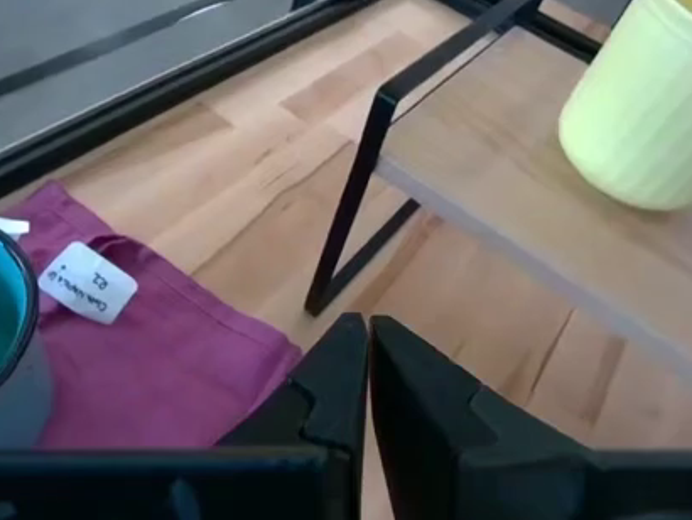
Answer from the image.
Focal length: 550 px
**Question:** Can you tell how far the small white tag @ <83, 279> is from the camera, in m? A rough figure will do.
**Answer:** 0.35 meters

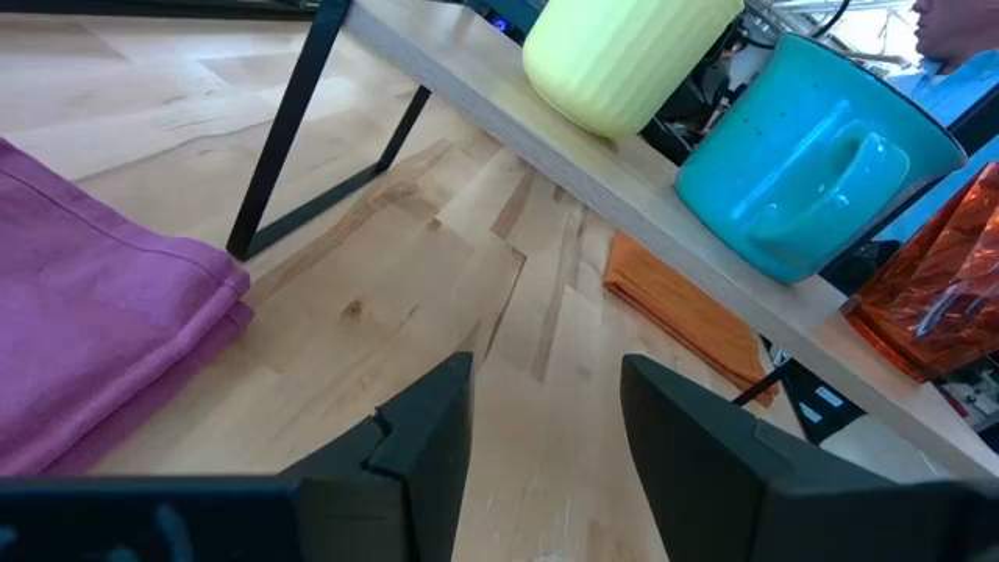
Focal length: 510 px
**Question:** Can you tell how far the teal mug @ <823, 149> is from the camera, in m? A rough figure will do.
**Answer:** 0.28 meters

